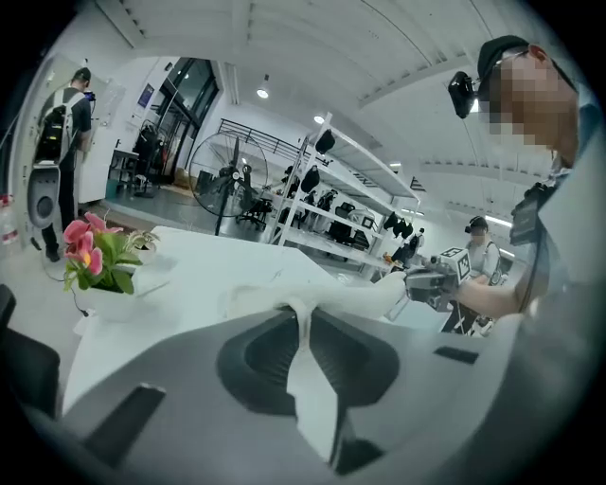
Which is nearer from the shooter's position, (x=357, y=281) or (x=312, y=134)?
(x=312, y=134)

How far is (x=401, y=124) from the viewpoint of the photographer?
168.3cm

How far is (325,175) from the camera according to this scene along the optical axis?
161.9 centimetres

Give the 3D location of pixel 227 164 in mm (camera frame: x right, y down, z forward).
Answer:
(-670, -675, 1117)

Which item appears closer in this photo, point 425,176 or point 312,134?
point 312,134

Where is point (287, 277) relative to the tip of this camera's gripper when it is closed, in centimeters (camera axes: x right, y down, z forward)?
(-6.0, 7.9, 37.8)

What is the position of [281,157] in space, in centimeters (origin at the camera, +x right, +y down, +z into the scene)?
(-101.0, -402.5, 645.8)

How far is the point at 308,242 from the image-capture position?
1584 millimetres

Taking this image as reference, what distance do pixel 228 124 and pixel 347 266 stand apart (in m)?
7.858

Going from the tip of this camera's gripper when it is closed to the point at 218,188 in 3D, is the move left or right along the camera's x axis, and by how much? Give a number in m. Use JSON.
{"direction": "left", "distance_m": 0.758}

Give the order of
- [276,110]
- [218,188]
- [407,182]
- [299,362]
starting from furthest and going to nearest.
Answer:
[276,110]
[407,182]
[218,188]
[299,362]

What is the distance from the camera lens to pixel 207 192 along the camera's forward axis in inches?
41.98

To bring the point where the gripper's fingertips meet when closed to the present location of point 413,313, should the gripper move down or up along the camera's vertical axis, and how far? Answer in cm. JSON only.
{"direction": "down", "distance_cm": 72.1}

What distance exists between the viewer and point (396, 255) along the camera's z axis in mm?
2069

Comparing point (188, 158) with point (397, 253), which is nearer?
point (397, 253)

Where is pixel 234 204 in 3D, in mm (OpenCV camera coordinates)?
(-673, -348, 1320)

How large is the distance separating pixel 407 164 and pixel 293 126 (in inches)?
236.61

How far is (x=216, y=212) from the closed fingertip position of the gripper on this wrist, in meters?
1.401

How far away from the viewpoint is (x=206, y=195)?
42.26 inches

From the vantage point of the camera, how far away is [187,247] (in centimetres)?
39.1

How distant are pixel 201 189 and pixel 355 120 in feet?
8.079

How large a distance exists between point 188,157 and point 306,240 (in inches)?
242.13

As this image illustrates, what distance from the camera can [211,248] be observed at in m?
0.458

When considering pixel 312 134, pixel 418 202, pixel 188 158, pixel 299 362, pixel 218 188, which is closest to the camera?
pixel 299 362

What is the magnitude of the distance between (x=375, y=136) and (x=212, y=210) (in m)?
2.732

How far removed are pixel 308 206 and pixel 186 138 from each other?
19.233 ft

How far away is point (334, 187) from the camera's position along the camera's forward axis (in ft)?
6.744
